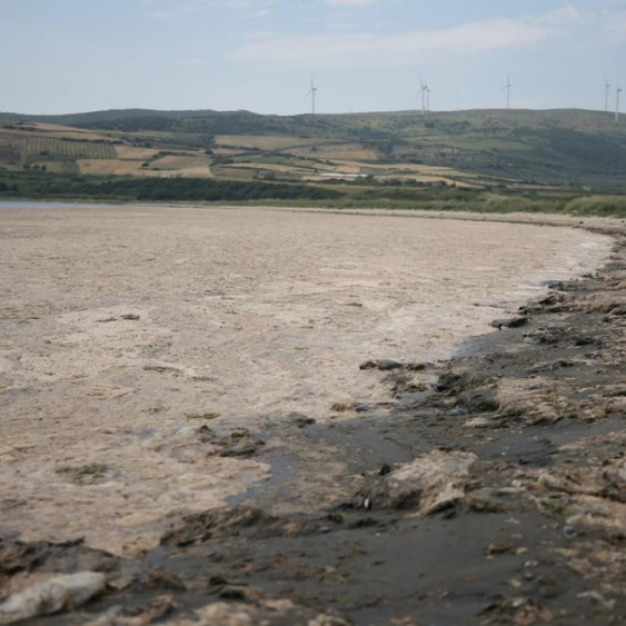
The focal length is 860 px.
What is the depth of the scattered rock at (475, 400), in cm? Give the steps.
Opposite edges: (456, 403), (498, 399)
Real size: about 34.1 cm
Size in pixels = sqrt((498 - 456)^2 + (403 - 399)^2) = 42 px
Distance = focal length * real size / size in pixels = 860 * 34.1 / 42 = 698.2 cm
